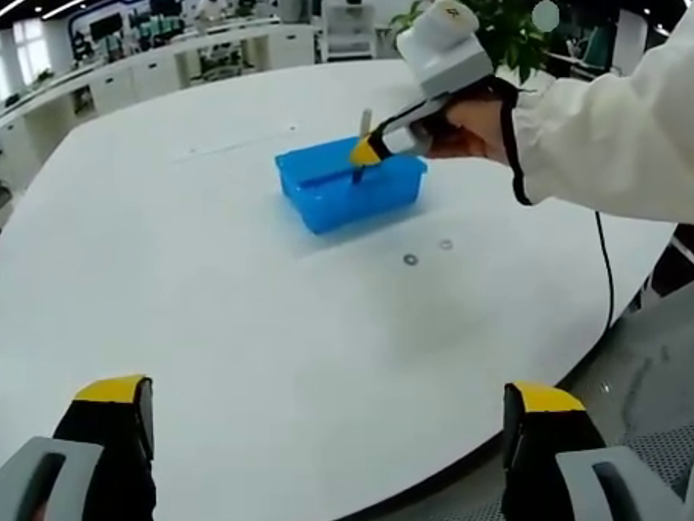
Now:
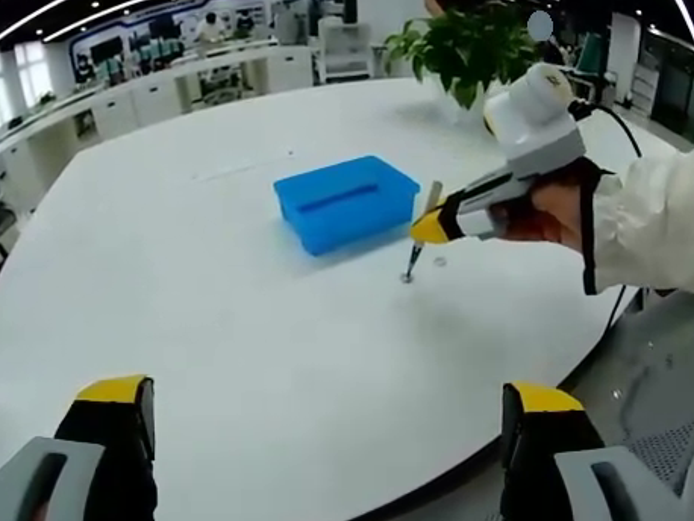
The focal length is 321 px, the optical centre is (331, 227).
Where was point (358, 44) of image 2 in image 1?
[361, 25]
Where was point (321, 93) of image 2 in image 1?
[323, 70]
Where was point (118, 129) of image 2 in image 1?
[116, 105]
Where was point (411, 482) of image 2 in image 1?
[413, 473]
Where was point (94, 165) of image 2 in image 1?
[91, 141]
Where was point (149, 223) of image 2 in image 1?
[145, 198]
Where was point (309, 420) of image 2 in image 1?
[309, 406]
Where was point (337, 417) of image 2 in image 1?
[338, 404]
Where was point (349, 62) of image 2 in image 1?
[352, 43]
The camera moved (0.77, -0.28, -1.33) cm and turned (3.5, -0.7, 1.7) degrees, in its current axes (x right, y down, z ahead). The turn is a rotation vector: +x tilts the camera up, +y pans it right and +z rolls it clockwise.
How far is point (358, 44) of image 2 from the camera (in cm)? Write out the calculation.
In image 1: (361, 25)
Lens distortion: too large to triangulate
Depth ~ 249.8 cm
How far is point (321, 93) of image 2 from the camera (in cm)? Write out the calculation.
In image 1: (323, 70)
Lens distortion: too large to triangulate
Depth ~ 103.2 cm
